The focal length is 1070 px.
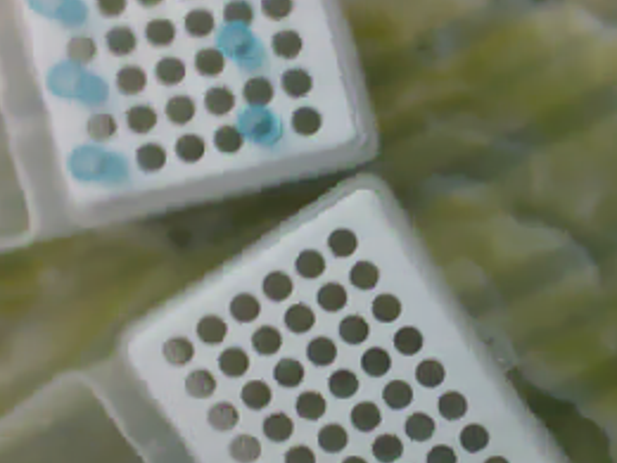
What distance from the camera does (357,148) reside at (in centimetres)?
28.8

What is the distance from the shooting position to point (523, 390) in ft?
1.096

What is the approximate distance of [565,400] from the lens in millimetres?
332

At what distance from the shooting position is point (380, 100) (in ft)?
1.115

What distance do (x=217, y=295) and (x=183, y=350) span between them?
0.020m

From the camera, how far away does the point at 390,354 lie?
0.916 feet

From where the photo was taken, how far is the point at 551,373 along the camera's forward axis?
0.333m

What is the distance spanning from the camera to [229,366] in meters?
0.289

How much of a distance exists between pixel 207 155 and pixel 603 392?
146mm

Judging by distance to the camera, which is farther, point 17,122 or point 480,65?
point 480,65

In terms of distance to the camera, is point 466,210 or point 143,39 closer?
point 143,39

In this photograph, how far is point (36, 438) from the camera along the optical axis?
0.352 metres

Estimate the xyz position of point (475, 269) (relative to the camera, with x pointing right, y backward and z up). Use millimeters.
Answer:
(53, -336, -12)

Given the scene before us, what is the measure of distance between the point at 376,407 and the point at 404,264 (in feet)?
0.127

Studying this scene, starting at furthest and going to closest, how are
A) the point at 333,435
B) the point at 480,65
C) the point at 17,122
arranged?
the point at 480,65 → the point at 17,122 → the point at 333,435

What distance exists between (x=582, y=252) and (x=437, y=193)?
0.163ft

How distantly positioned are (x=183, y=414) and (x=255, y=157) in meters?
0.070

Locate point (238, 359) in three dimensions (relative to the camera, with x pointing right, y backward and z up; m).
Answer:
(-0.018, -0.289, -0.034)

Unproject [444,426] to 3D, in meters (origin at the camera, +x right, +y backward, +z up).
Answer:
(0.035, -0.278, -0.051)

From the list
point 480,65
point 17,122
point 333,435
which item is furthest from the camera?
point 480,65

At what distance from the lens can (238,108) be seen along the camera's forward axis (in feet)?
0.941

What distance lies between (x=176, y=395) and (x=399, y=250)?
0.070 metres

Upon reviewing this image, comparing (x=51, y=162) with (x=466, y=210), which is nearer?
(x=51, y=162)
